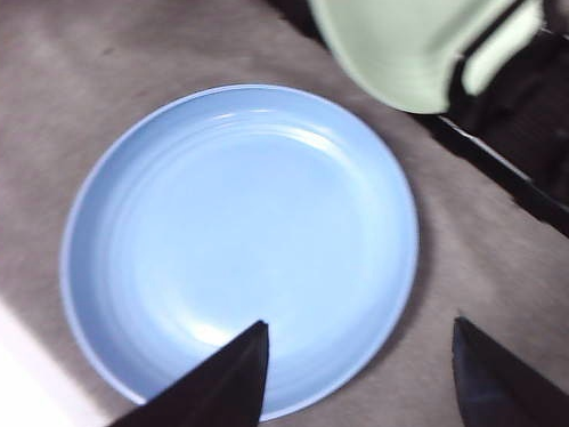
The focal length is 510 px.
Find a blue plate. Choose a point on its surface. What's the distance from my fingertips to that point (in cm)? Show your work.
Where the fingertips would meet: at (363, 336), depth ≈ 12.3 cm
Blue plate: at (250, 203), depth ≈ 32.2 cm
Ahead = object depth - fingertip depth = 32.2 - 12.3 = 19.9 cm
Right of the fingertips ≈ -6.9 cm
Down from the fingertips ≈ -3.6 cm
Straight-line distance = sqrt(ahead^2 + right^2 + down^2) = sqrt(19.9^2 + (-6.9)^2 + (-3.6)^2) = 21.4 cm
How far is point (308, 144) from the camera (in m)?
0.330
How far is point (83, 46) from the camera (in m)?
0.363
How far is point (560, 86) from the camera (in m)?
0.349
